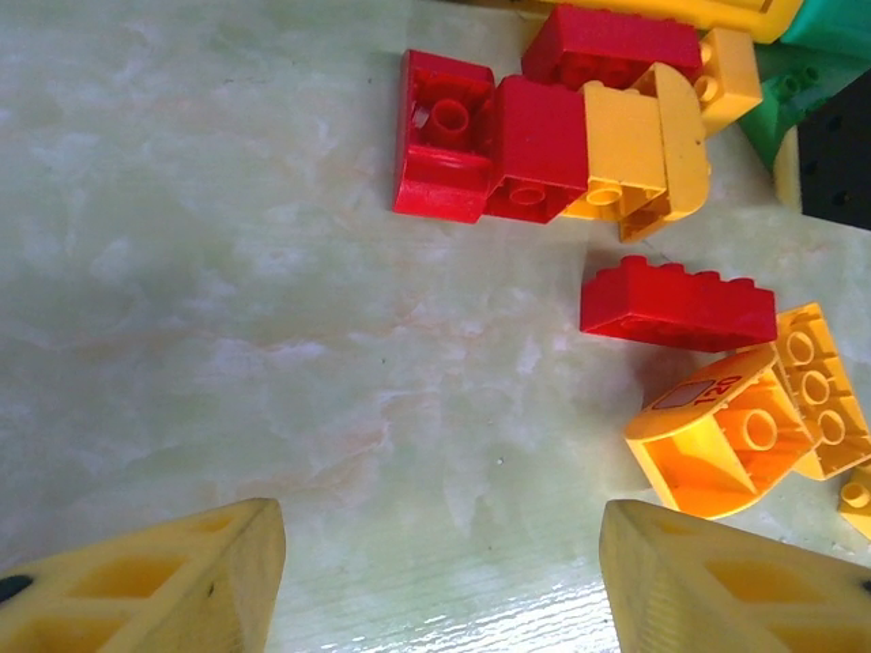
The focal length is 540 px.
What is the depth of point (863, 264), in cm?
25.9
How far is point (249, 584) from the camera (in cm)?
7.9
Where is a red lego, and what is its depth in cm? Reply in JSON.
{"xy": [643, 302], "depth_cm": 18.1}
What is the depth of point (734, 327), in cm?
19.0
